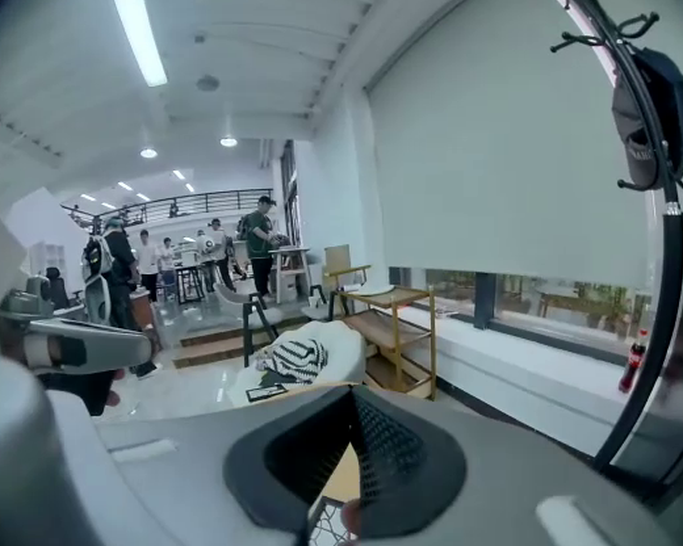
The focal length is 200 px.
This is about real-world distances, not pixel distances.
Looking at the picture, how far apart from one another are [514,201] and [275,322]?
1689 millimetres

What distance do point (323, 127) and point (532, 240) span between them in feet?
7.958

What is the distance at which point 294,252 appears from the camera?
8.814ft

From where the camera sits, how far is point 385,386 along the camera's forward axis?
108.4 cm

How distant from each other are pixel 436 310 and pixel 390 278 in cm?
56.1

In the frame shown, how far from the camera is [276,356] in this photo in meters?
1.131

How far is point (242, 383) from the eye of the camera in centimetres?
97.6

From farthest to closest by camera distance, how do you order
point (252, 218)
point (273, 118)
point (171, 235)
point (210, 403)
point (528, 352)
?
point (171, 235), point (252, 218), point (273, 118), point (210, 403), point (528, 352)

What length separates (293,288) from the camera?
9.327 feet

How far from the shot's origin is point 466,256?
100.2cm

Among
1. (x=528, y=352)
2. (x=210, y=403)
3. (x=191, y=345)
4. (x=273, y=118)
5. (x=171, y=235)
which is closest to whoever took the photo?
(x=528, y=352)

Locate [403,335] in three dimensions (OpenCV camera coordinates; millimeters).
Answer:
(323, 323, 963)

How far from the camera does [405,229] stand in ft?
4.760

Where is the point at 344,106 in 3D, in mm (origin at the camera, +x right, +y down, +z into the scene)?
(13, -1609, 1622)

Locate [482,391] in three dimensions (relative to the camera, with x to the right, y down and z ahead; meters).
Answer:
(0.698, 0.583, 0.743)

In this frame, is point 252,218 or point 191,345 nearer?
point 191,345

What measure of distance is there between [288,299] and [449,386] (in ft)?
7.640

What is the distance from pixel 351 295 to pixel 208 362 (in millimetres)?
1603

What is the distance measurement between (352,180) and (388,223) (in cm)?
51.0

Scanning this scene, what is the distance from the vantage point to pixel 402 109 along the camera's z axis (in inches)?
48.75

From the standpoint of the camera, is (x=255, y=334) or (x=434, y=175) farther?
(x=255, y=334)

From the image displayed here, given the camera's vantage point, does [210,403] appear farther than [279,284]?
No

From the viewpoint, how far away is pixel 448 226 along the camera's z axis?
3.591 ft
